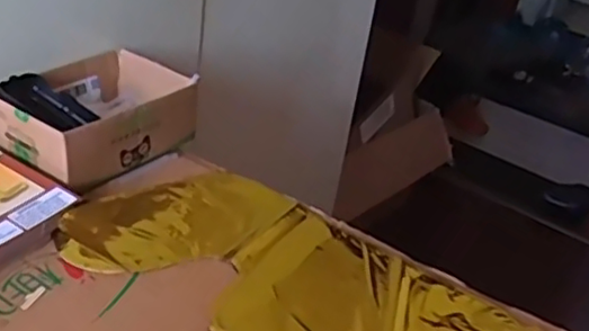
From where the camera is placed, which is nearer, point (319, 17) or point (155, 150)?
point (155, 150)

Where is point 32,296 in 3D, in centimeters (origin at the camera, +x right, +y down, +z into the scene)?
(-21.2, 10.6, 56.1)

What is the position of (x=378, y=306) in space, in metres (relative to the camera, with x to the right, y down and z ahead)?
(0.070, 0.117, 0.598)

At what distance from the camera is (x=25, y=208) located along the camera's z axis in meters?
0.620

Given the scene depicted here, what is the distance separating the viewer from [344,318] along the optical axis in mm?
583

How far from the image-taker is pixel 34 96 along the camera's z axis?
722mm

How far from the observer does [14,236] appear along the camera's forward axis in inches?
23.08

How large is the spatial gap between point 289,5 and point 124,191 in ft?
3.189

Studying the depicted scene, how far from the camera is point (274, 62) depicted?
1.670m

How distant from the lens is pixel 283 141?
1.765 m

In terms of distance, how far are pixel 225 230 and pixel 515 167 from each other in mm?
2363

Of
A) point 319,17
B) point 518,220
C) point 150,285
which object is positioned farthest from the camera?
point 518,220

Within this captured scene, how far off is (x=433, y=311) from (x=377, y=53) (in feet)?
4.777

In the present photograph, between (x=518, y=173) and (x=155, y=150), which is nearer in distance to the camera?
(x=155, y=150)

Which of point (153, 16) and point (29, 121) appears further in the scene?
point (153, 16)

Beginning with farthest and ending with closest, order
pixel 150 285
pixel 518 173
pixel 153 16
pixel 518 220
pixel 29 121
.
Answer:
pixel 518 173, pixel 518 220, pixel 153 16, pixel 29 121, pixel 150 285

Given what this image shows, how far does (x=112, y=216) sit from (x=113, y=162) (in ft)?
0.209

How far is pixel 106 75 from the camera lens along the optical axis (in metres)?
0.827

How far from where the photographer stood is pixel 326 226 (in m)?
0.702

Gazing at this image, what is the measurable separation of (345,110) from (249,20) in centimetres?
33.3

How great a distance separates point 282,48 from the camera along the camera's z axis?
165.5cm

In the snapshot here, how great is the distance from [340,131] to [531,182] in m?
1.185

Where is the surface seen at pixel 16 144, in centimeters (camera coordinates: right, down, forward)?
(-27.8, -2.1, 69.5)
